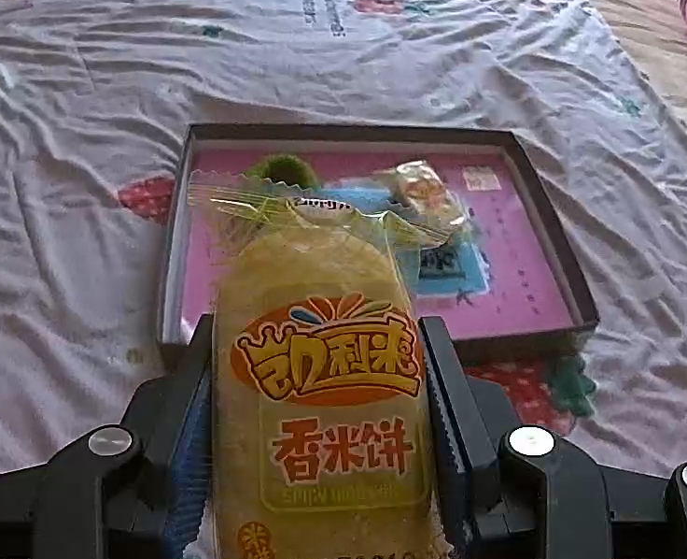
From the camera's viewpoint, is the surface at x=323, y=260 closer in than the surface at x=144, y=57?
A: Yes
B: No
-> A
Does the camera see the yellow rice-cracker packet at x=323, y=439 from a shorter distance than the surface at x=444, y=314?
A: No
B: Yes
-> B
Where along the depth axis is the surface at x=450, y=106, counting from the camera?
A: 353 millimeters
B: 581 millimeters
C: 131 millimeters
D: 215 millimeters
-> B
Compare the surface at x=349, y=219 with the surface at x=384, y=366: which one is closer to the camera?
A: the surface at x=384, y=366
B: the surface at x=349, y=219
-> A
